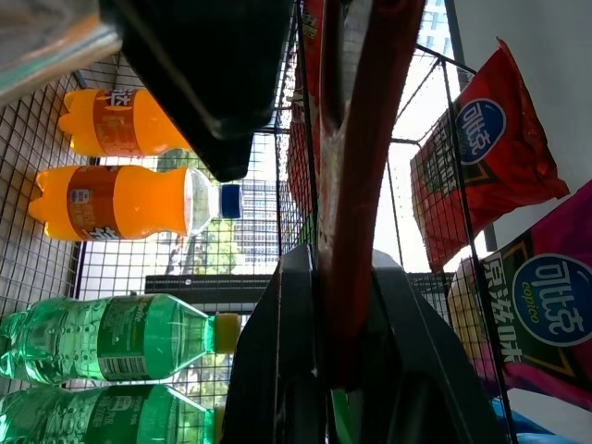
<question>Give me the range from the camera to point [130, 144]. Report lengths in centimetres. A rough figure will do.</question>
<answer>Depth: 33 centimeters.</answer>
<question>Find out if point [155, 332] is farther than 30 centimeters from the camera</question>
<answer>nope</answer>
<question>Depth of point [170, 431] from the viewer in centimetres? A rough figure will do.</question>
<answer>The camera is 24 centimeters from point [170, 431].</answer>
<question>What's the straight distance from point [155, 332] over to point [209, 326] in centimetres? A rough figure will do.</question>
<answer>Just about 4 centimeters.</answer>
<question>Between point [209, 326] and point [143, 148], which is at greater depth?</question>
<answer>Point [143, 148], I'd say.</answer>
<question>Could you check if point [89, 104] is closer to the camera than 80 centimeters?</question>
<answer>yep</answer>
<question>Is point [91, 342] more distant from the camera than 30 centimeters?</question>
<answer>nope</answer>
